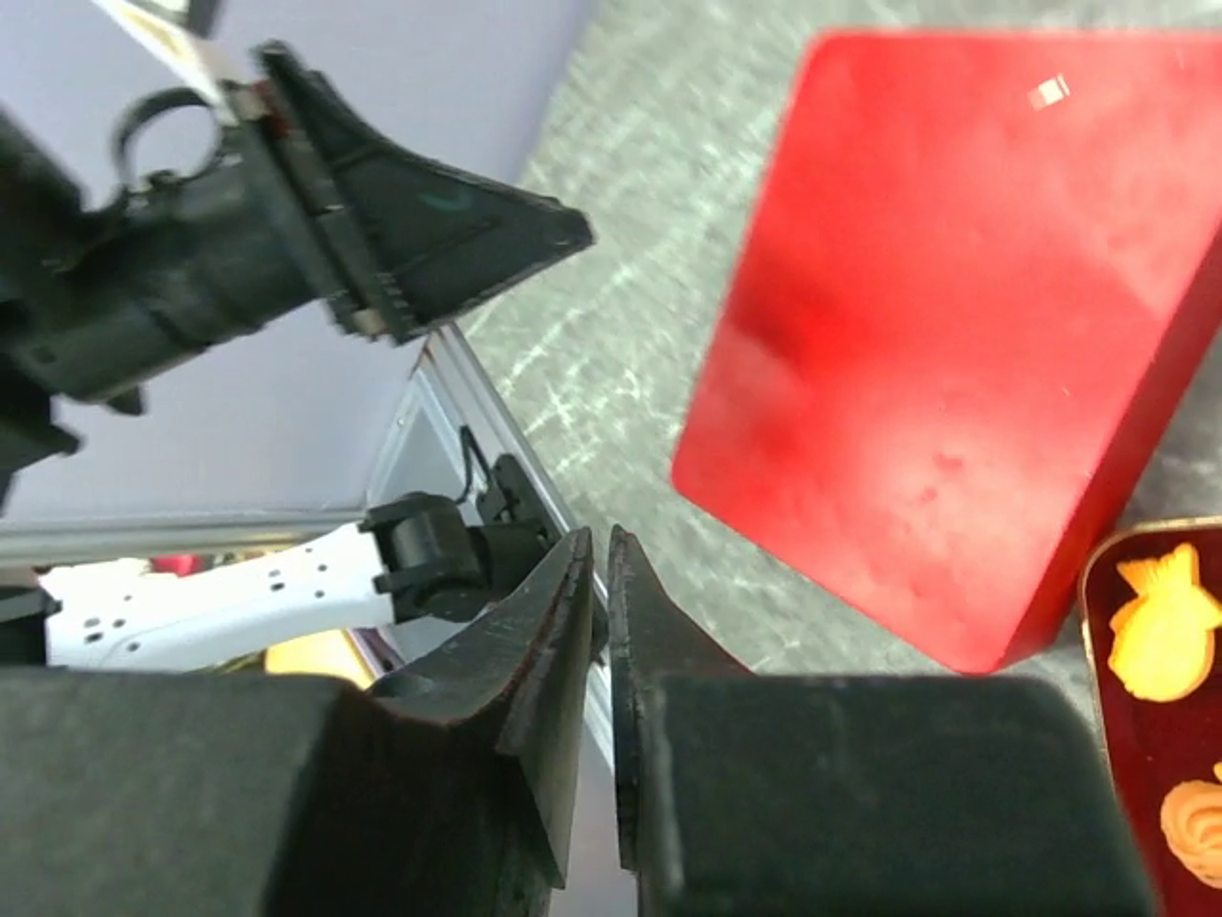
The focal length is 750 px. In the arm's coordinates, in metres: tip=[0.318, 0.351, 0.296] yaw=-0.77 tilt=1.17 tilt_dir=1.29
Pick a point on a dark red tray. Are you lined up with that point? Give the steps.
Dark red tray: at (1165, 746)
Where the gripper would land, going straight down: (1025, 529)
Gap right in the picture ≈ 0.028 m
Gap up in the picture ≈ -0.089 m
Picture right, in the arm's axes = (cos(yaw), sin(yaw)) = (cos(-0.77), sin(-0.77)) = (0.718, -0.696)
Picture up, in the arm's axes = (-sin(yaw), cos(yaw)) = (0.696, 0.718)
Move = gap right × picture right + gap up × picture up = 0.028 × (0.718, -0.696) + (-0.089) × (0.696, 0.718) = (-0.042, -0.083) m
Target = tip + move = (0.318, 0.351) + (-0.042, -0.083) = (0.276, 0.268) m
Distance to move = √((-0.042)² + (-0.083)²) = 0.093 m
Lined up (within 0.02 m)? 0.093 ≥ 0.02, so no
